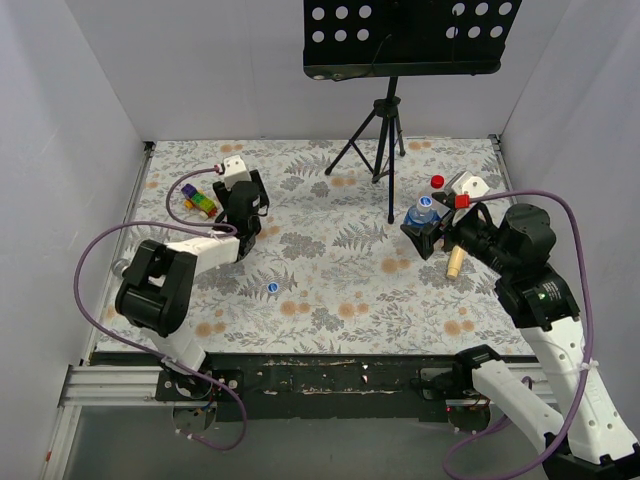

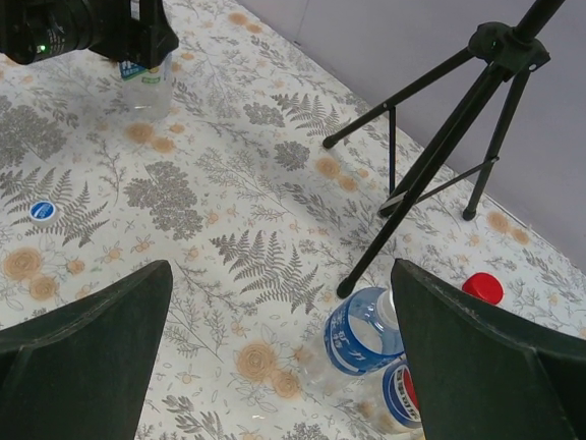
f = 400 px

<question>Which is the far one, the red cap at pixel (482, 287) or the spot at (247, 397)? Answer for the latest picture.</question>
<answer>The spot at (247, 397).</answer>
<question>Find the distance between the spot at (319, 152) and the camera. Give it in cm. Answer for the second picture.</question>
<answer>Approx. 64.3 centimetres.</answer>
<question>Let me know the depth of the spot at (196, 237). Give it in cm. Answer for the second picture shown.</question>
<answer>Approx. 51.4 centimetres.</answer>
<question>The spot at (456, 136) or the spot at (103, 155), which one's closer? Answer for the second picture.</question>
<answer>The spot at (456, 136).</answer>
